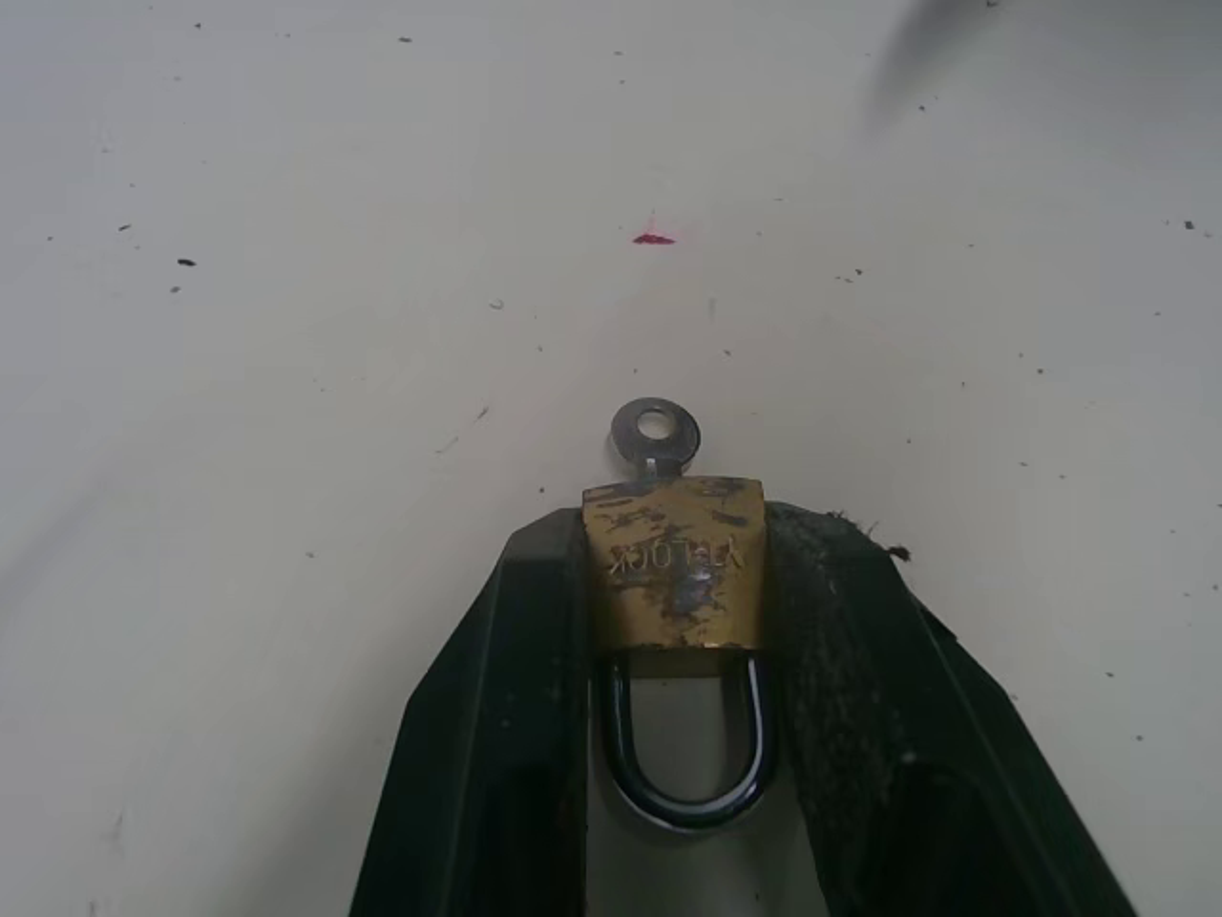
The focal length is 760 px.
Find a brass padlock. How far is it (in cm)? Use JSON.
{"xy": [676, 543], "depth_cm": 9.0}
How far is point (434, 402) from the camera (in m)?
0.111
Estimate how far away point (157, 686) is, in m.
0.092
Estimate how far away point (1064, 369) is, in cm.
11.2
